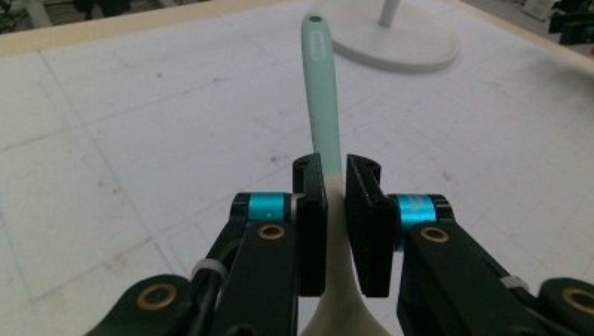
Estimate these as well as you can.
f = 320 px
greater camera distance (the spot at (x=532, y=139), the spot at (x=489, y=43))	the spot at (x=489, y=43)
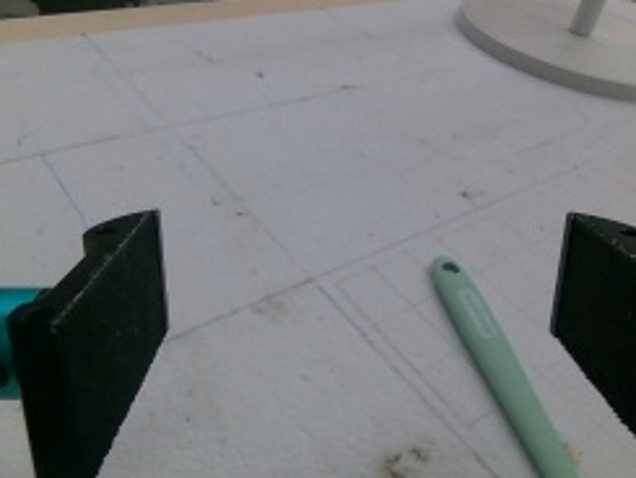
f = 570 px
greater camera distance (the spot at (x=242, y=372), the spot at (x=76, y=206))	the spot at (x=76, y=206)
